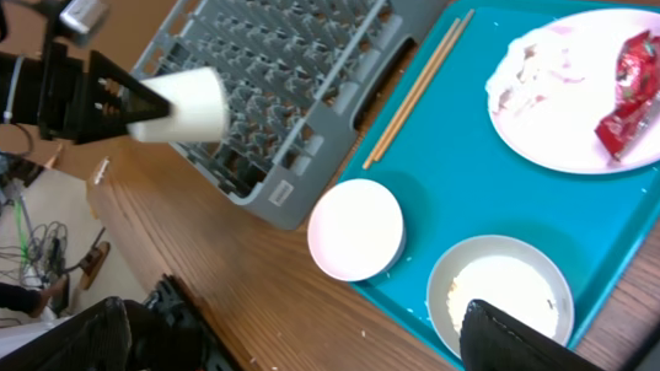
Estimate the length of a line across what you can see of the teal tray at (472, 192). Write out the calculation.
Physical span ~ 31.1 cm
Edge pixels: (394, 92), (638, 245)
Apparent span = sqrt((638 - 394)**2 + (245 - 92)**2) = 288 px
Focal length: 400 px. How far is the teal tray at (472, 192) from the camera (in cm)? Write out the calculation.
Distance from the camera = focal length * physical span / apparent span = 400 * 31.1 / 288 = 43.2 cm
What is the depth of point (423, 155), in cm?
49.8
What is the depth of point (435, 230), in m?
0.46
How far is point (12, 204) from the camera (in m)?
2.99
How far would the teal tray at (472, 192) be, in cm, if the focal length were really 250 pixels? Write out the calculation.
Distance from the camera = focal length * physical span / apparent span = 250 * 31.1 / 288 = 27.0 cm
